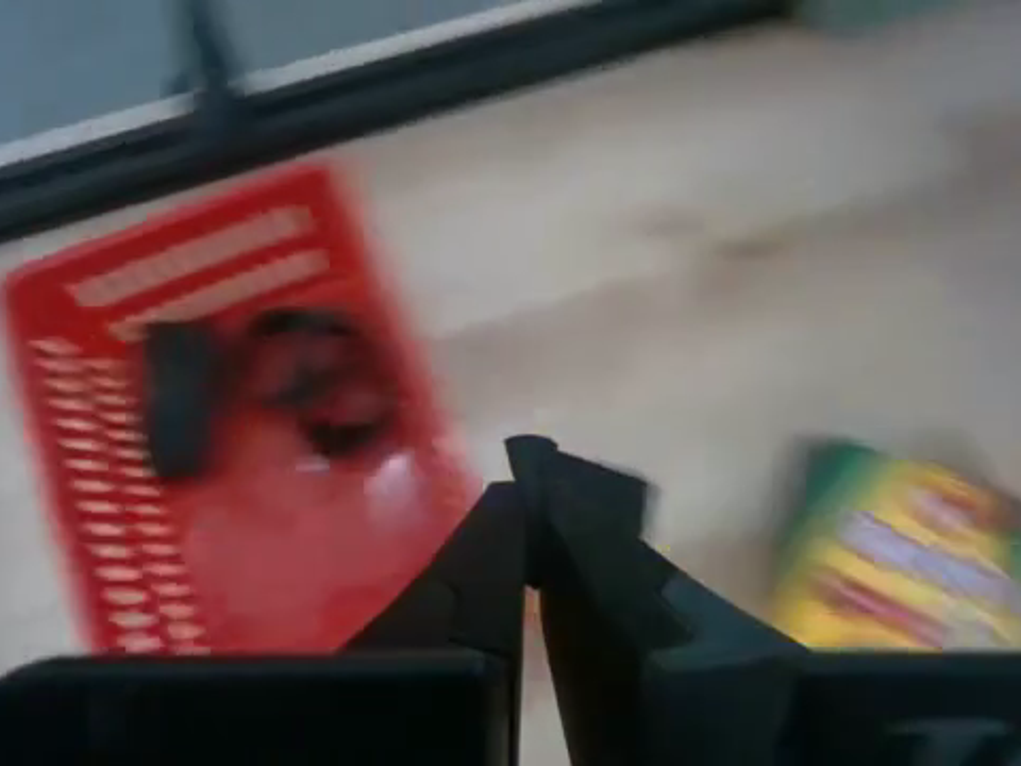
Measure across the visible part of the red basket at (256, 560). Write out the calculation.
Actual span ≈ 11.2 cm
Edge pixels: (48, 505), (422, 368)
Span in the image = √((422 − 48)² + (505 − 368)²) = 398 px
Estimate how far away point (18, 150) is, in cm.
27.0
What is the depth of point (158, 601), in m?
0.22
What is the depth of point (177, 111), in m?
0.26
